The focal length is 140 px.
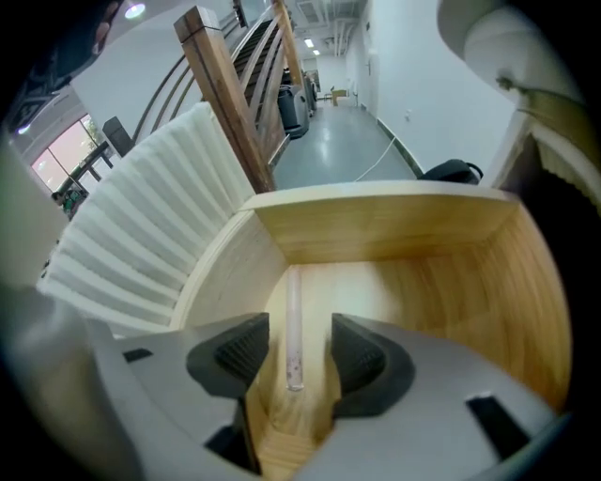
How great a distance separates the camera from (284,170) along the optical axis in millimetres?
1333

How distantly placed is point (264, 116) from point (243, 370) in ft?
5.36

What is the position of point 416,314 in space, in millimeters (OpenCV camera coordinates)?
(125, 77, 119)

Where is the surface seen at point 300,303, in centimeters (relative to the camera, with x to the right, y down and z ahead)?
(0.0, 7.0, 15.5)

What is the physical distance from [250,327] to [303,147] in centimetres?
194.9

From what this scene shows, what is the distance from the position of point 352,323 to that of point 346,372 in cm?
4.5

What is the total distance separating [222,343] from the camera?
2.16 inches

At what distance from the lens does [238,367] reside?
2.56 inches

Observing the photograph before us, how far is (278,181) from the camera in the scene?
124.1 cm

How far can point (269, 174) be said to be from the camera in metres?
1.01

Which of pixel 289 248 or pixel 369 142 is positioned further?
pixel 369 142

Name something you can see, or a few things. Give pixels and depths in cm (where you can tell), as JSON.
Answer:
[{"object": "thin pale makeup tube", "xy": [292, 329]}, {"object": "open wooden drawer", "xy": [376, 225], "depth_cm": 11.0}]

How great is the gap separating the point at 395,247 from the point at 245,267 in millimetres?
152

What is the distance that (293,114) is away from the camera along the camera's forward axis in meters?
1.47

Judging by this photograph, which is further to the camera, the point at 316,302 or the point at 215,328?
the point at 316,302

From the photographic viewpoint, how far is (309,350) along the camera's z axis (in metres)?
0.13

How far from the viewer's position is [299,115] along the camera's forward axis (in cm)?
152.9
